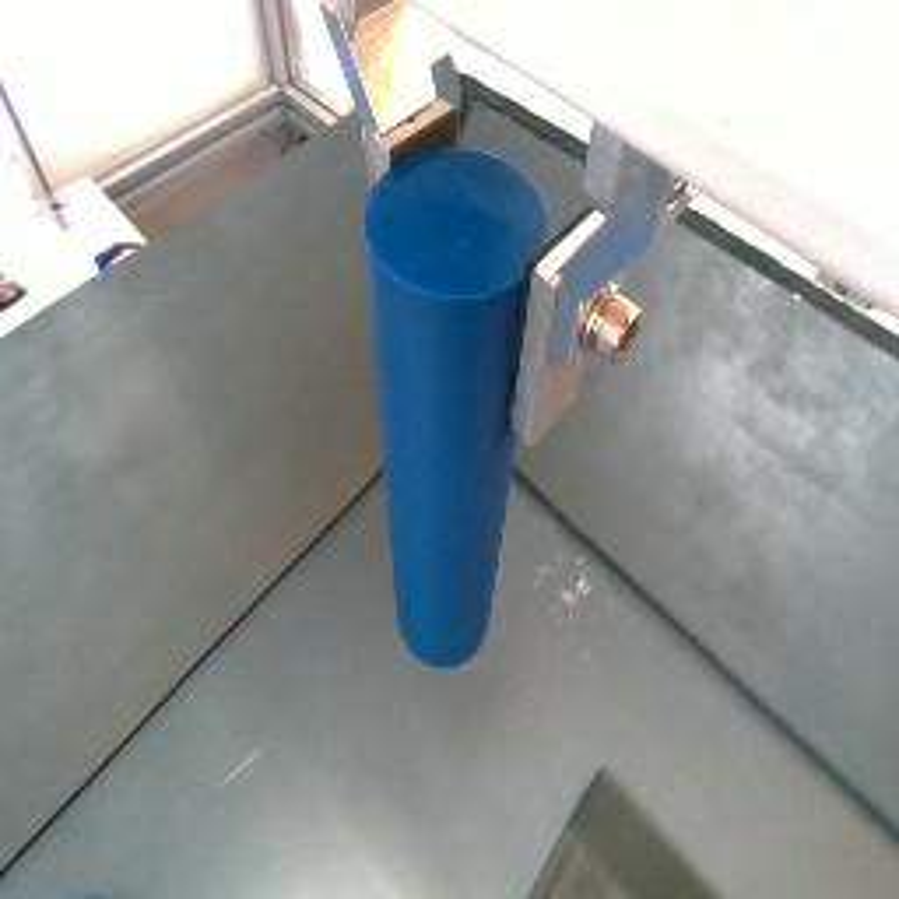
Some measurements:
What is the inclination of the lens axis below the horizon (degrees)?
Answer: 51
